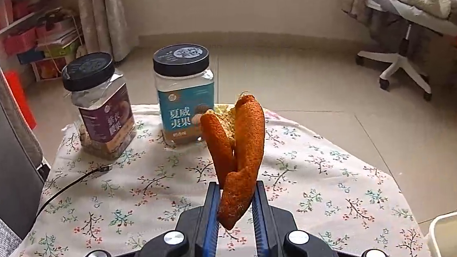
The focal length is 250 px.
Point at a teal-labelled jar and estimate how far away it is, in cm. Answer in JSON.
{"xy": [183, 75], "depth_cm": 36.7}
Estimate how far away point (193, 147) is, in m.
0.441
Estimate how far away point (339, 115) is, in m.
1.014
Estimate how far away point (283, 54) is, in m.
1.498
